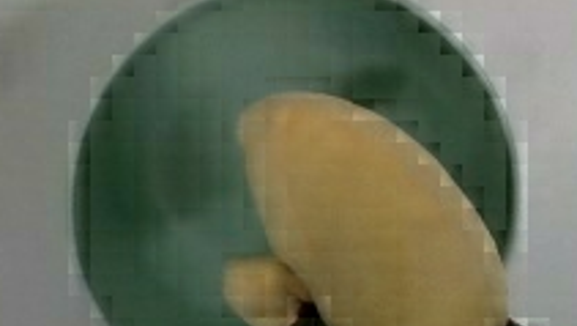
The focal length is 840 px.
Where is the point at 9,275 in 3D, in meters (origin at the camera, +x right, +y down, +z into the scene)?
(-0.097, 0.039, 0.289)

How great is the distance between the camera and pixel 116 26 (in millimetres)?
304

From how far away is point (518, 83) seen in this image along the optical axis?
0.973 ft

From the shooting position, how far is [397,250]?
0.158 metres

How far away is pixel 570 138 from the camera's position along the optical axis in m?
0.292

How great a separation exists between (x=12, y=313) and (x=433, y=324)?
0.182 metres

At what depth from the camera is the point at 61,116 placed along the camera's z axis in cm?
29.9

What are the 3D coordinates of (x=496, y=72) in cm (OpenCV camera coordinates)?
(7.1, -3.1, 29.7)

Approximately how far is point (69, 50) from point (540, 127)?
167 mm

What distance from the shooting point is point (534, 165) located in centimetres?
29.1

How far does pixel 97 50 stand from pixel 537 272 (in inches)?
6.72

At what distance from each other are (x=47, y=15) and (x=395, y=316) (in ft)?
0.666

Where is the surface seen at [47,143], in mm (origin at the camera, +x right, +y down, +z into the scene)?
(-86, -7, 298)

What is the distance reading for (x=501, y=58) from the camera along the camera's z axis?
29.8 centimetres

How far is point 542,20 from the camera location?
30.1cm

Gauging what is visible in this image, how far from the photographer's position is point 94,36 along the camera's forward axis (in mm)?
304
